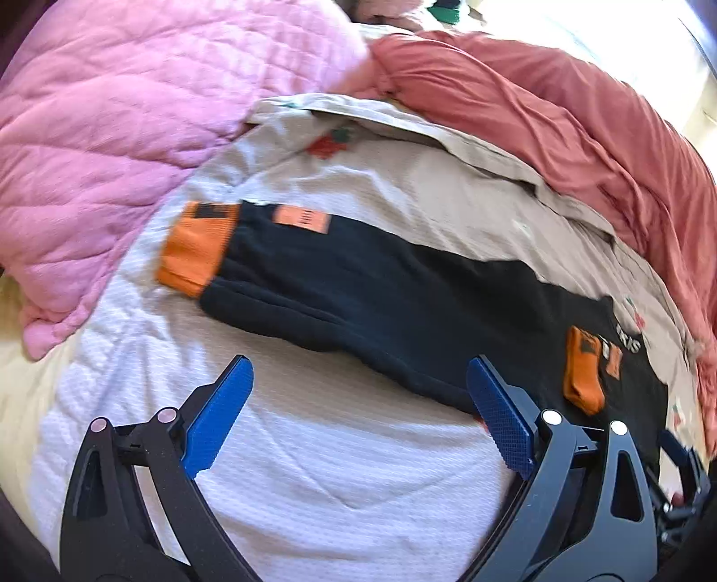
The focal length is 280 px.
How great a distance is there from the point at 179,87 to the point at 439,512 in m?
0.421

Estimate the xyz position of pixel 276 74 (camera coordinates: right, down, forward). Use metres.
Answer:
(-0.106, -0.276, 0.272)

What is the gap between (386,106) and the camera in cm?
29.2

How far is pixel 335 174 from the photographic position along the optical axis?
0.820ft

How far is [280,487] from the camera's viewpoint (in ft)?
0.401

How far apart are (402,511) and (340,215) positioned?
9.30 inches

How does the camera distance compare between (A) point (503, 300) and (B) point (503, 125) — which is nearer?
(A) point (503, 300)

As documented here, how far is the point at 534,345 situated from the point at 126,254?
13.97 inches

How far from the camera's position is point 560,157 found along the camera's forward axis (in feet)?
1.111

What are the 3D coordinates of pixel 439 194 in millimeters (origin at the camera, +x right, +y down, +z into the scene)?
(91, -102, 287)

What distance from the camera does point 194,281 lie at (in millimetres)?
166

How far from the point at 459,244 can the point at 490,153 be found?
0.596 ft

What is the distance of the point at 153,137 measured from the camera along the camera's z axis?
17.0 cm

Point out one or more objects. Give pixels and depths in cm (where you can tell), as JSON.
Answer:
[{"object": "pink quilted blanket", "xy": [112, 134]}, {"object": "white textured cover", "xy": [313, 469], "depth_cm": 13.4}]

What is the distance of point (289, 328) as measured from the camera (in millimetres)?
158

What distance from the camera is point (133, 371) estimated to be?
0.127 m

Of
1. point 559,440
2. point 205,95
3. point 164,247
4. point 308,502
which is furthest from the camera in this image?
point 205,95

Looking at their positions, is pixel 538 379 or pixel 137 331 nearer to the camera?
pixel 137 331
